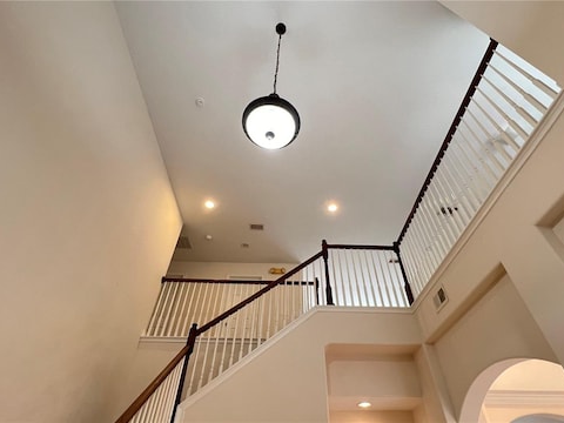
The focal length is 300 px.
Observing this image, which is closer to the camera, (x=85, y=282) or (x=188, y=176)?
(x=85, y=282)

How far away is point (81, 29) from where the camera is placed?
2678mm

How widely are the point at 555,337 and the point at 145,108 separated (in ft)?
14.6

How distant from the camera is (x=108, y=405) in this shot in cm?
341

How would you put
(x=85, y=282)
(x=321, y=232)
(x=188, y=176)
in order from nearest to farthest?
1. (x=85, y=282)
2. (x=188, y=176)
3. (x=321, y=232)

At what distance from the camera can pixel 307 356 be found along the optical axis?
311 centimetres

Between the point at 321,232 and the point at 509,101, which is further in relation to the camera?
the point at 321,232

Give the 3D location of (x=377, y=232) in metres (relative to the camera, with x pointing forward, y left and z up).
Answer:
(5.90, -1.96, -0.41)

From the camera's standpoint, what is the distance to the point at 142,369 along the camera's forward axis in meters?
3.96

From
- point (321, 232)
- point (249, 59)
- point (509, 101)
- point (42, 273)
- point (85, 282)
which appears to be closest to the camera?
point (509, 101)

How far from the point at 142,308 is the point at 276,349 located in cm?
209

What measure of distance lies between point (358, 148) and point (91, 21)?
335 centimetres

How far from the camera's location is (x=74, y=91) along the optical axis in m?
2.62

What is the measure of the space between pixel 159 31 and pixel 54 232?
2280 mm

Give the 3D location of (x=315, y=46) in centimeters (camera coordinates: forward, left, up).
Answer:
(325, -38, 182)

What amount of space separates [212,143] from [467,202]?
10.8 feet

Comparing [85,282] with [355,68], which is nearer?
[85,282]

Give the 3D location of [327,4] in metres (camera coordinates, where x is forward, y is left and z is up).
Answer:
(2.94, -0.46, 2.08)

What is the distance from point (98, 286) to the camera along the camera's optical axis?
305cm

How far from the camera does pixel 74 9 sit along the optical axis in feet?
8.47

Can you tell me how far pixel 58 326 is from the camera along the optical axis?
8.32ft

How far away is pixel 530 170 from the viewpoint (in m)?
1.65

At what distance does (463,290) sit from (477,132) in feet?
5.71
